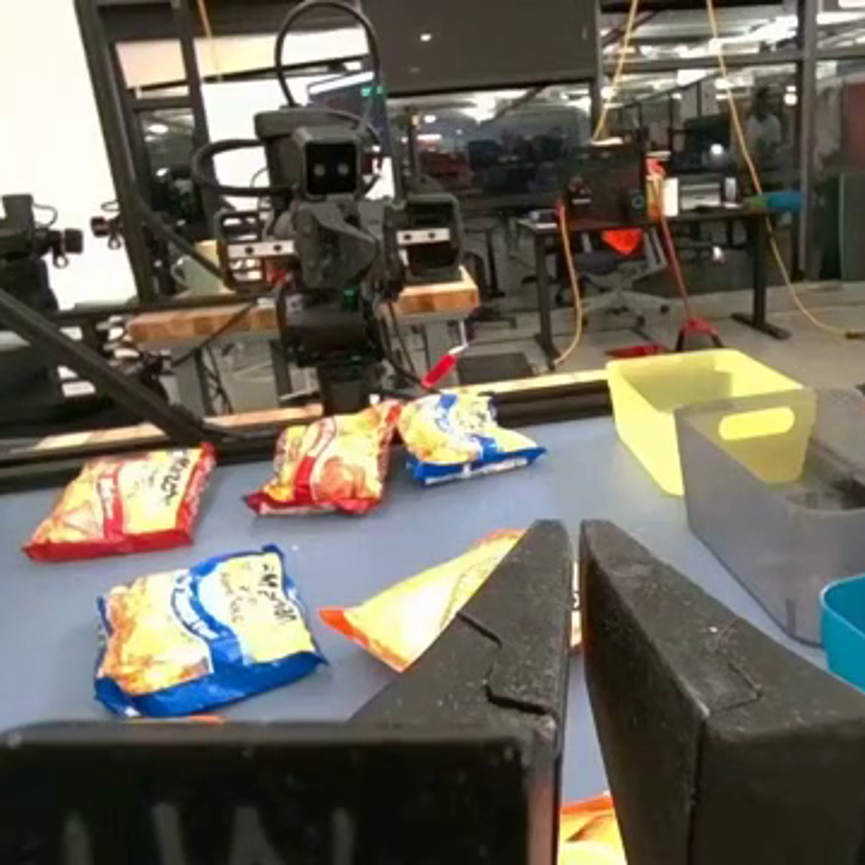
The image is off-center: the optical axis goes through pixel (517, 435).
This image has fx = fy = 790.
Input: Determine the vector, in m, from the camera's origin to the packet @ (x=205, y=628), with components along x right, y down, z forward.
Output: [-0.163, 0.107, 0.414]
